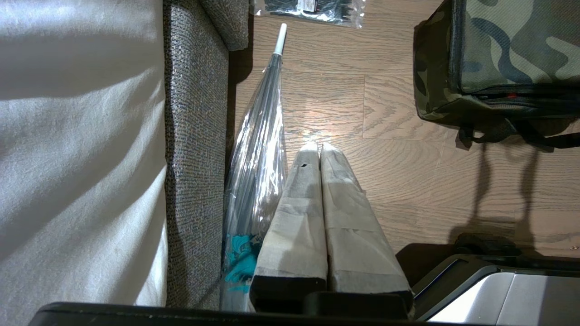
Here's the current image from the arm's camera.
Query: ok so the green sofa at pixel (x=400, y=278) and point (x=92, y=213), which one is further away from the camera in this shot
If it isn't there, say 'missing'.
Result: missing
